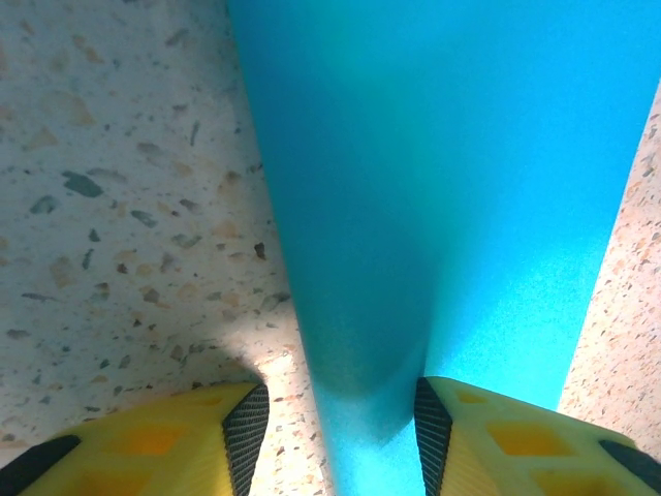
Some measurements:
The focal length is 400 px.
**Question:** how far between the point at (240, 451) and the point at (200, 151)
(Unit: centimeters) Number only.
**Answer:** 5.9

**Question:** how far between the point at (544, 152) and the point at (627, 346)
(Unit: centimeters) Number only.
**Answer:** 11.1

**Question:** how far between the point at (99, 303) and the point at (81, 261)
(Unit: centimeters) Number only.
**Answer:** 0.8

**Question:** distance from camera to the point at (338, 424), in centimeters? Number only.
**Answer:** 10.1

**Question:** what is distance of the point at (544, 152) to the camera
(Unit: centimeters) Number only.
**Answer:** 8.6

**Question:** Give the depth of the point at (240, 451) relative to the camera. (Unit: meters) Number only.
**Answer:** 0.080

